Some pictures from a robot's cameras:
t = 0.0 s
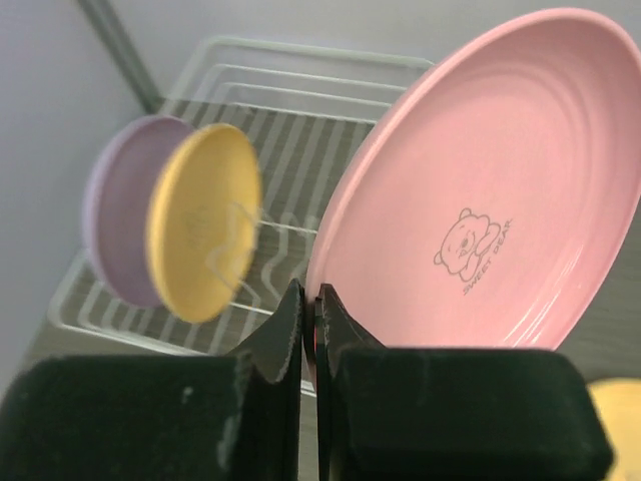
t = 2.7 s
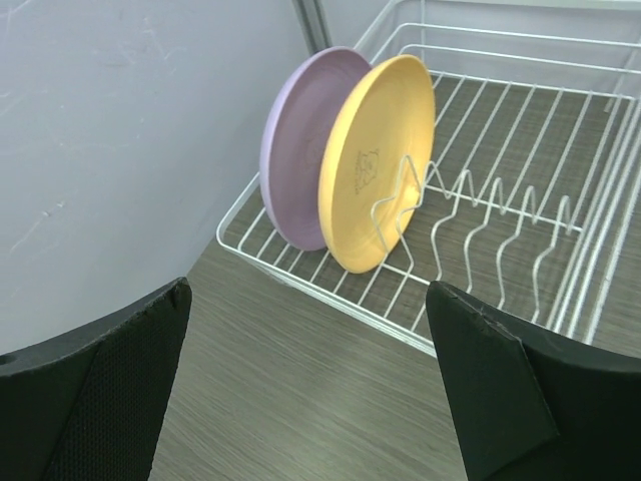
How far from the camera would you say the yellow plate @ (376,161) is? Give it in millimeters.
377 millimetres
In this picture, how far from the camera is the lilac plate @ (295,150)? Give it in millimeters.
364 millimetres
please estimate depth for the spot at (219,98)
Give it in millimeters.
489 millimetres
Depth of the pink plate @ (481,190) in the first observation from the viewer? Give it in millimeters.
175 millimetres
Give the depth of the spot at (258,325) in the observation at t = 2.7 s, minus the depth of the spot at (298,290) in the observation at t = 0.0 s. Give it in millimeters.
304 millimetres
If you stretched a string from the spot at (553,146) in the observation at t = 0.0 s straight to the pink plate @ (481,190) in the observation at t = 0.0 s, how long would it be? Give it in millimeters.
42 millimetres
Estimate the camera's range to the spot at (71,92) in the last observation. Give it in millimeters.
346 millimetres
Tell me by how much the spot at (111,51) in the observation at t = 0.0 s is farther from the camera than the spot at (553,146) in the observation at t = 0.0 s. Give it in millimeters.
355 millimetres
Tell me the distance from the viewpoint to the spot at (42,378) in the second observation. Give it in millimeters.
67 millimetres
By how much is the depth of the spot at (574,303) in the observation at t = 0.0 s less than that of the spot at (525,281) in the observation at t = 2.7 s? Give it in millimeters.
159 millimetres
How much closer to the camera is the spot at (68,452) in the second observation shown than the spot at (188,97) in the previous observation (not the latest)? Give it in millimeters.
521 millimetres
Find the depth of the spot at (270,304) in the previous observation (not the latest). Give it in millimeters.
462 millimetres
